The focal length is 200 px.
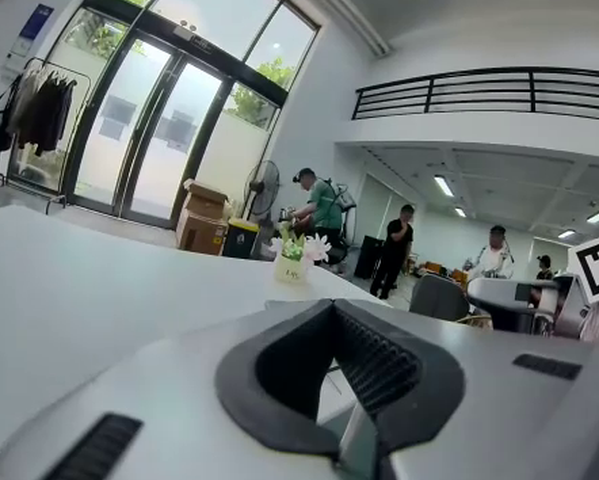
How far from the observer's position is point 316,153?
328.9 cm

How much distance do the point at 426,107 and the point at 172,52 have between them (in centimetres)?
365.6

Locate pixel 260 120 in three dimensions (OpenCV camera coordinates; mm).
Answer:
(-667, -1872, 2906)

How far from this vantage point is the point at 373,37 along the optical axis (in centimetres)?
262.1

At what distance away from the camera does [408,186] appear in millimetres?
5185

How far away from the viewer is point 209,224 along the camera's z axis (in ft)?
7.393

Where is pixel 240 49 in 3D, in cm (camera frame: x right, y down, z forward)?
(-100.4, -275.9, 224.8)

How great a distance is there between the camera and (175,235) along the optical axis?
2659 millimetres

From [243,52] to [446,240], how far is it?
701.6 centimetres

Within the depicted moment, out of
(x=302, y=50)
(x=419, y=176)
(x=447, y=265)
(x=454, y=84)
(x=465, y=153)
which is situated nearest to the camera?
(x=454, y=84)

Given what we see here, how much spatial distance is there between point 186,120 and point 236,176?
108.3 cm

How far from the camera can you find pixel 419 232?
6.154m

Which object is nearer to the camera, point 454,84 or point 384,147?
point 454,84

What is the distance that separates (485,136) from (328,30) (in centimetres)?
327.9

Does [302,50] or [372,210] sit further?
[372,210]

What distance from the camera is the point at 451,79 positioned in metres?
1.935

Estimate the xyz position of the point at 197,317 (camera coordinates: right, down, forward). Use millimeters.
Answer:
(-193, 150, 375)

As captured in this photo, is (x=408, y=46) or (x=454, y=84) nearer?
(x=454, y=84)

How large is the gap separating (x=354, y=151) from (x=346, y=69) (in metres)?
1.644

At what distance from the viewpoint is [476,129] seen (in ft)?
5.402

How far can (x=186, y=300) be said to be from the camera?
41.1 cm

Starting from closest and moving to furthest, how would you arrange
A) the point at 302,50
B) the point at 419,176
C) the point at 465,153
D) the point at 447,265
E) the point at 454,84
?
the point at 454,84 → the point at 465,153 → the point at 302,50 → the point at 419,176 → the point at 447,265

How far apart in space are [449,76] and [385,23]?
7.908ft
